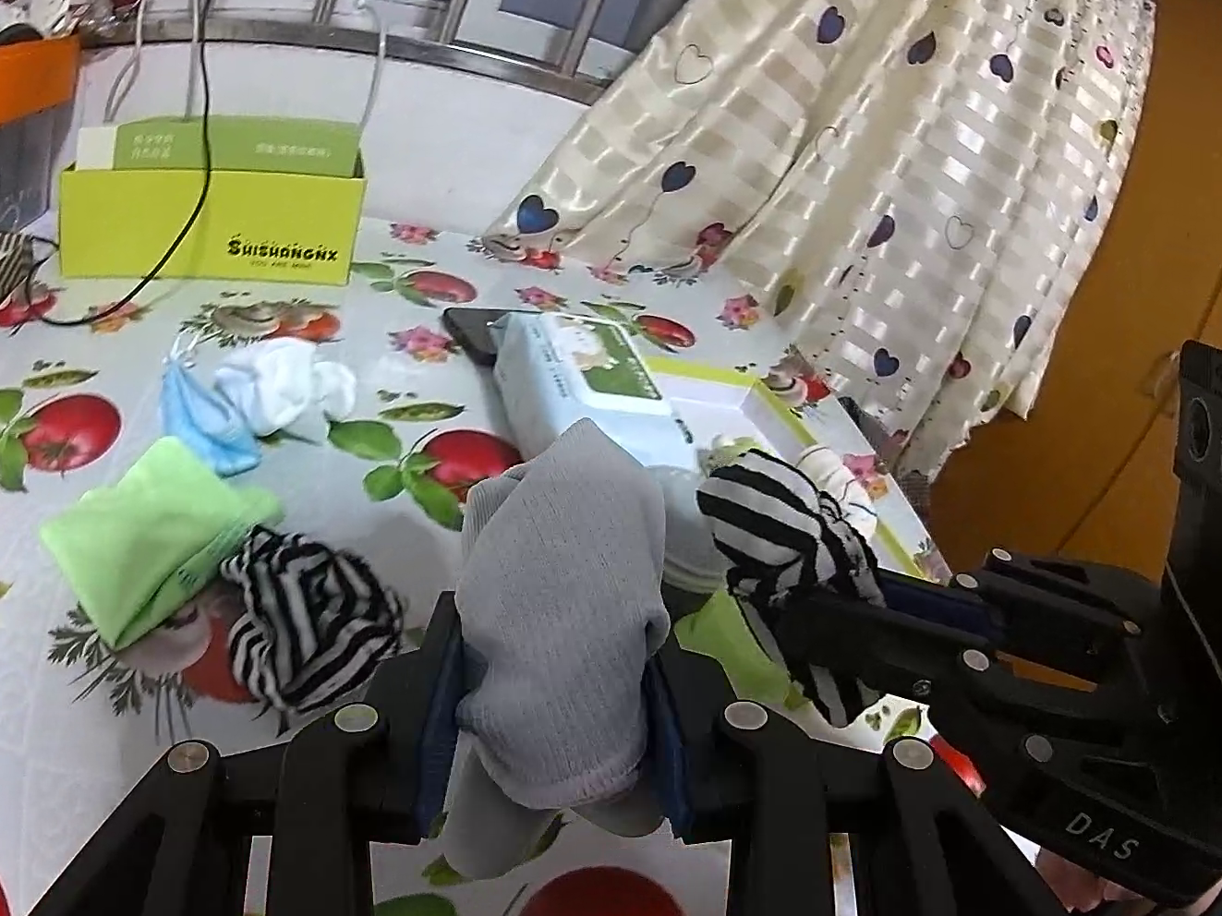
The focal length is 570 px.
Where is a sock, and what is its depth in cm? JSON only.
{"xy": [564, 618], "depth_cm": 9.2}
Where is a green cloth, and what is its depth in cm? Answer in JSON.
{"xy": [139, 547], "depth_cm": 19.7}
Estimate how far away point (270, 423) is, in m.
0.257
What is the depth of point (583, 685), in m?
0.084
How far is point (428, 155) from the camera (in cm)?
55.5
